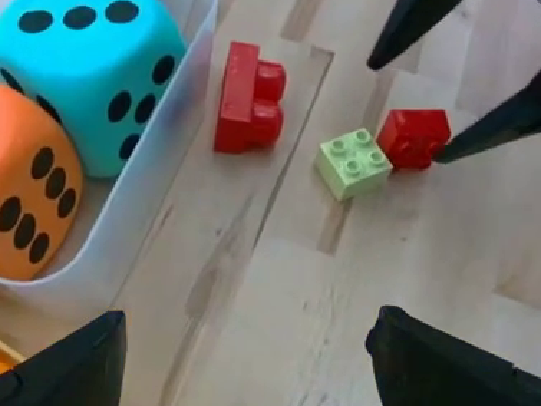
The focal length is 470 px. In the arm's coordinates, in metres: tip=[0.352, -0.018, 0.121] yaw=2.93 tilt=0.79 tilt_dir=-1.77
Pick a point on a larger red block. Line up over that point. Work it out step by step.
Larger red block: pixel (250, 118)
Going straight down, the gripper lands at: (228, 402)
Gap right in the image ~ 0.015 m
Gap up in the image ~ 0.155 m
Image right, in the arm's axes = (cos(yaw), sin(yaw)) = (cos(2.93), sin(2.93)) = (-0.978, 0.210)
Image up, in the arm's axes = (-sin(yaw), cos(yaw)) = (-0.210, -0.978)
Move = gap right * image right + gap up * image up = 0.015 * (-0.978, 0.210) + 0.155 * (-0.210, -0.978) = (-0.047, -0.148) m
New position = tip + move = (0.352, -0.018) + (-0.047, -0.148) = (0.305, -0.166) m
Length of the move = sqrt((-0.047)**2 + (-0.148)**2) = 0.155 m
Lined up to begin with (within 0.02 m)? 0.155 >= 0.02, so no
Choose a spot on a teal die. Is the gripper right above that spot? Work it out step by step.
Teal die: pixel (88, 43)
Going straight down, the gripper lands at: (228, 402)
Gap right in the image ~ -0.067 m
Gap up in the image ~ 0.153 m
Image right, in the arm's axes = (cos(yaw), sin(yaw)) = (cos(2.93), sin(2.93)) = (-0.978, 0.210)
Image up, in the arm's axes = (-sin(yaw), cos(yaw)) = (-0.210, -0.978)
Move = gap right * image right + gap up * image up = -0.067 * (-0.978, 0.210) + 0.153 * (-0.210, -0.978) = (0.033, -0.164) m
New position = tip + move = (0.352, -0.018) + (0.033, -0.164) = (0.385, -0.182) m
Length of the move = sqrt(0.033**2 + (-0.164)**2) = 0.167 m
Lined up (within 0.02 m)? 0.167 >= 0.02, so no
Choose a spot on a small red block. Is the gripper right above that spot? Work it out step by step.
Small red block: pixel (412, 139)
Going straight down, the gripper lands at: (228, 402)
Gap right in the image ~ 0.107 m
Gap up in the image ~ 0.139 m
Image right, in the arm's axes = (cos(yaw), sin(yaw)) = (cos(2.93), sin(2.93)) = (-0.978, 0.210)
Image up, in the arm's axes = (-sin(yaw), cos(yaw)) = (-0.210, -0.978)
Move = gap right * image right + gap up * image up = 0.107 * (-0.978, 0.210) + 0.139 * (-0.210, -0.978) = (-0.134, -0.113) m
New position = tip + move = (0.352, -0.018) + (-0.134, -0.113) = (0.218, -0.131) m
Length of the move = sqrt((-0.134)**2 + (-0.113)**2) = 0.175 m
Lined up (within 0.02 m)? 0.175 >= 0.02, so no
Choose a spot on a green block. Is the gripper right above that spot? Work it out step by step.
Green block: pixel (352, 162)
Going straight down, the gripper lands at: (228, 402)
Gap right in the image ~ 0.074 m
Gap up in the image ~ 0.128 m
Image right, in the arm's axes = (cos(yaw), sin(yaw)) = (cos(2.93), sin(2.93)) = (-0.978, 0.210)
Image up, in the arm's axes = (-sin(yaw), cos(yaw)) = (-0.210, -0.978)
Move = gap right * image right + gap up * image up = 0.074 * (-0.978, 0.210) + 0.128 * (-0.210, -0.978) = (-0.099, -0.110) m
New position = tip + move = (0.352, -0.018) + (-0.099, -0.110) = (0.253, -0.128) m
Length of the move = sqrt((-0.099)**2 + (-0.110)**2) = 0.148 m
Lined up (within 0.02 m)? 0.148 >= 0.02, so no
